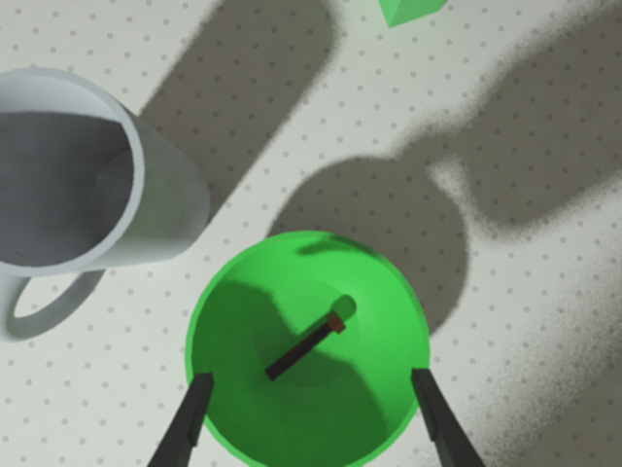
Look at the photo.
1. Could you estimate how far point x=260, y=232 is from the camera?
[A] 43.6 cm
[B] 20.4 cm
B
2. From the camera, how far is the bolt located at x=306, y=345?
[A] 51.1 cm
[B] 19.0 cm
[C] 11.6 cm
[D] 31.1 cm
B
3. What distance separates point x=616, y=450 from point x=184, y=115?
[A] 19.9 cm
[B] 31.0 cm
B
